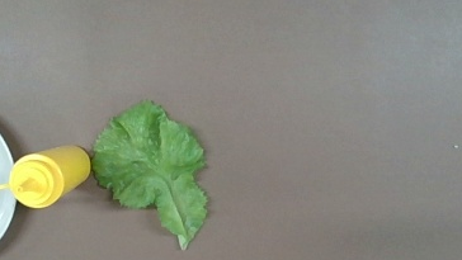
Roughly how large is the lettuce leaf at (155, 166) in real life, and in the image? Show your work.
True span ≈ 14.1 cm
Edges: (105, 128), (205, 205)
Span in the image = √((205 − 105)² + (205 − 128)²) = 126 px
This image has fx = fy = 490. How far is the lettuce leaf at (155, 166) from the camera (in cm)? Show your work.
Distance = focal length × true span / span in the image = 490 × 14.1 / 126 = 54.8 cm
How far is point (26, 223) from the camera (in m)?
0.57
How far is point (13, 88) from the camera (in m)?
0.55
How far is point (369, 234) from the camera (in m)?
0.57
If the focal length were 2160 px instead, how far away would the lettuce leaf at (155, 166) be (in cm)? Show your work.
Distance = focal length × true span / span in the image = 2160 × 14.1 / 126 = 241.7 cm
